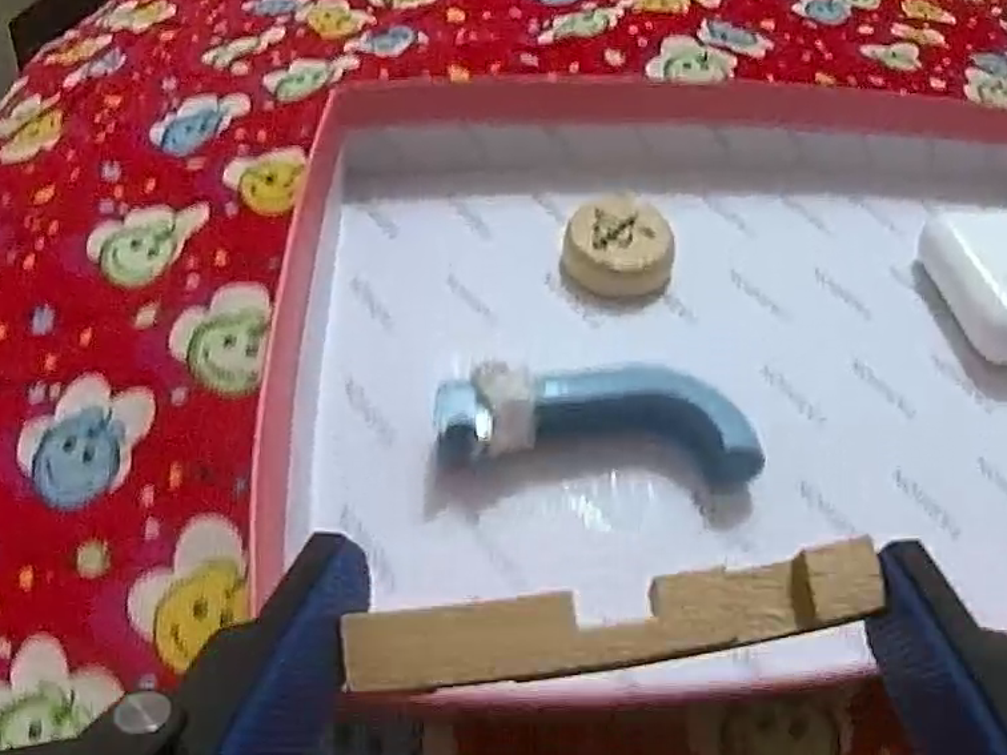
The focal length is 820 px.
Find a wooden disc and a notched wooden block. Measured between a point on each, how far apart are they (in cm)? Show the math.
Wooden disc: pixel (616, 251), depth ≈ 21.9 cm
Notched wooden block: pixel (478, 647), depth ≈ 10.3 cm
Offset in the image plane ≈ 6.7 cm
Depth offset = 21.9 - 10.3 = 11.6 cm
Total distance = √(offset in the image plane² + depth offset²) = √(6.7² + 11.6²) = 13.4 cm
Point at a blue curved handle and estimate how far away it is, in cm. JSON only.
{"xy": [610, 401], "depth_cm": 18.1}
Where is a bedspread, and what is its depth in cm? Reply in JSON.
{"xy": [113, 251], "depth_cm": 21.7}
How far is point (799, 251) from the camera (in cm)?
24.5
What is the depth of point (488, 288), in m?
0.22
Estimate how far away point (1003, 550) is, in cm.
18.4
